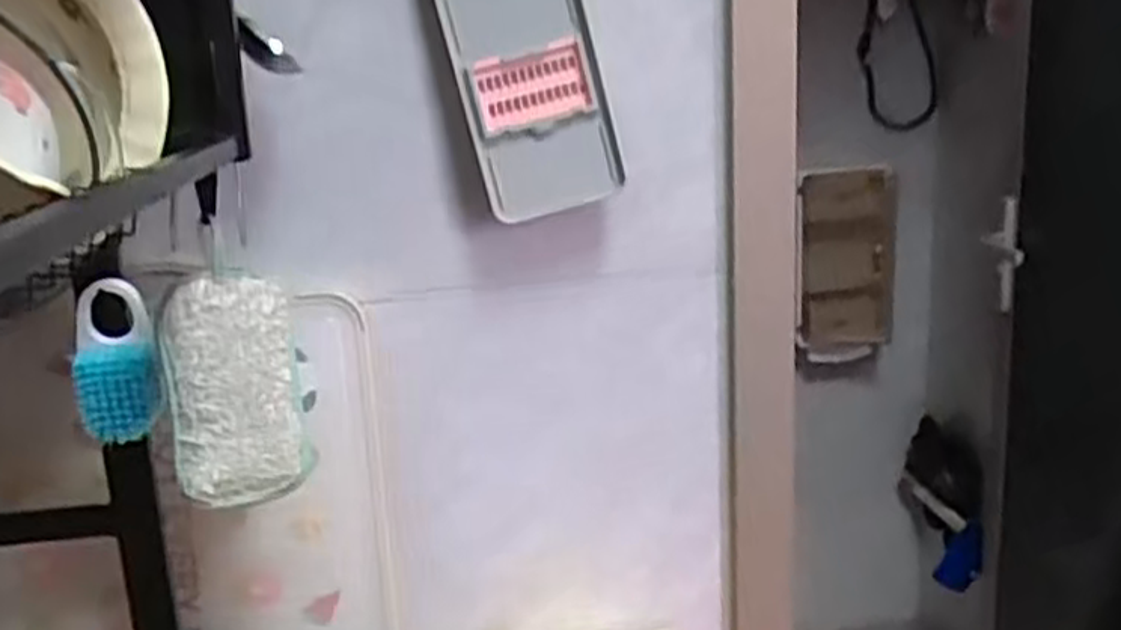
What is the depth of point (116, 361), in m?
0.615
